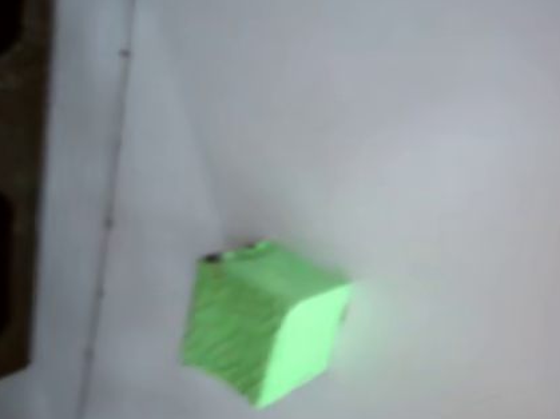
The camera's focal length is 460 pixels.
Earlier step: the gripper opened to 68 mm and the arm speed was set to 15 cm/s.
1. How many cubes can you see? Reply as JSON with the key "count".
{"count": 1}
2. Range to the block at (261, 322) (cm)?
11.6 centimetres.
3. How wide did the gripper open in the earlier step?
The gripper opened to 68 mm.
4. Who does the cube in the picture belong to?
The photo doesn't show who owns the cube, so I can't tell.
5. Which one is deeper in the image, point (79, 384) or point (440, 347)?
Point (79, 384).
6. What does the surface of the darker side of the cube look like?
It looks wrinkled or rippled, with uneven streaks across it.
